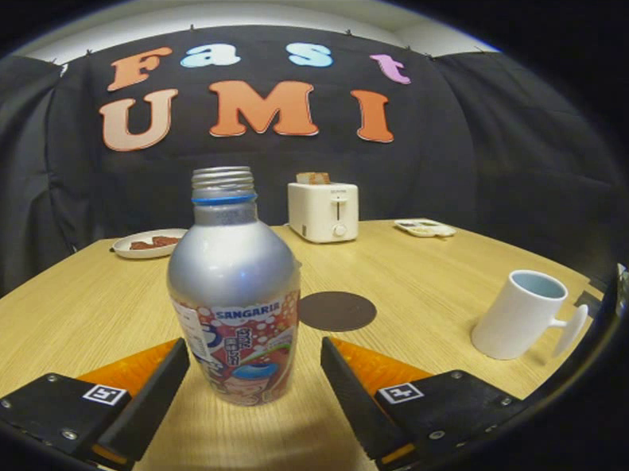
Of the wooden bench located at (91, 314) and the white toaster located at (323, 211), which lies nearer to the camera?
That's the wooden bench.
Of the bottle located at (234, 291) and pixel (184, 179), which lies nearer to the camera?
That's the bottle located at (234, 291).
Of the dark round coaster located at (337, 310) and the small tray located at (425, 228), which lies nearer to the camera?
That's the dark round coaster.
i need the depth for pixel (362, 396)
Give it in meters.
0.081 meters, roughly.
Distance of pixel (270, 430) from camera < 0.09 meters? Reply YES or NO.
NO
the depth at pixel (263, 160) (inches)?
Maybe 26.5 inches.
